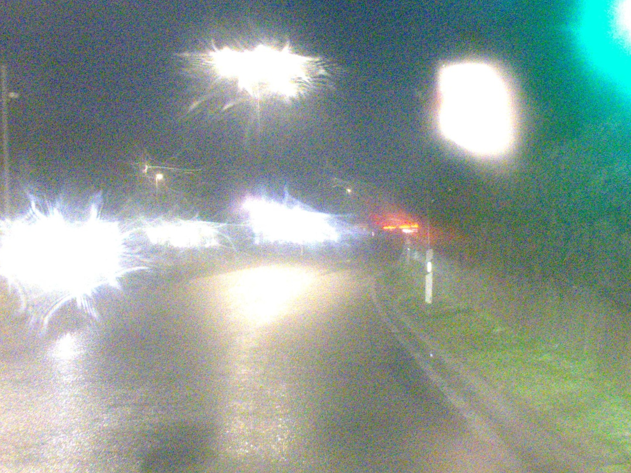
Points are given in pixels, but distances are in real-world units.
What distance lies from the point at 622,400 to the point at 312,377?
460 centimetres

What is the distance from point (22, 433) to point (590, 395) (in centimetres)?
451

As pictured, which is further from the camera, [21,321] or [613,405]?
[21,321]

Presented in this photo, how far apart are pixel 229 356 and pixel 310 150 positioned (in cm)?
5064

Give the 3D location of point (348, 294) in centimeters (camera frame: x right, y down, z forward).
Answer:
(155, 268, 6909)

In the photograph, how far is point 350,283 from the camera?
69.0 metres

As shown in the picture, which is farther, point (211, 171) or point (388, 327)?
point (211, 171)

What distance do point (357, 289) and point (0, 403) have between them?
5624 centimetres

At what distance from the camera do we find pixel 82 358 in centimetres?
1749

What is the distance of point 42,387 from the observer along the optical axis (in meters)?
14.5

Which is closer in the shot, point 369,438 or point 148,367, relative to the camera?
point 369,438

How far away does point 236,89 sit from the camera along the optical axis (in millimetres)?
68538

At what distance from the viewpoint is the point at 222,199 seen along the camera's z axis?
68.9m

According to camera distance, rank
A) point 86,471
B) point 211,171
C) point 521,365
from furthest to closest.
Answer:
1. point 211,171
2. point 521,365
3. point 86,471

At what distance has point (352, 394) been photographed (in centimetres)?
1430

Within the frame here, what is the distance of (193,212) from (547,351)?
53701 mm

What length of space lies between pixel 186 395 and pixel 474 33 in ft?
35.7

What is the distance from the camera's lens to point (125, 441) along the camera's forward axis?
35.7 feet

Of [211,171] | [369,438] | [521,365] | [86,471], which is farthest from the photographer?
[211,171]

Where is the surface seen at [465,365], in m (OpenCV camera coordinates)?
(1.70, 1.45, 16.80)

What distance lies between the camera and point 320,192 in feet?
227

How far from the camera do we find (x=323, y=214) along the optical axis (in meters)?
69.0

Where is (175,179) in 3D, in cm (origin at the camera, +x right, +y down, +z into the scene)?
(-649, -259, 6865)
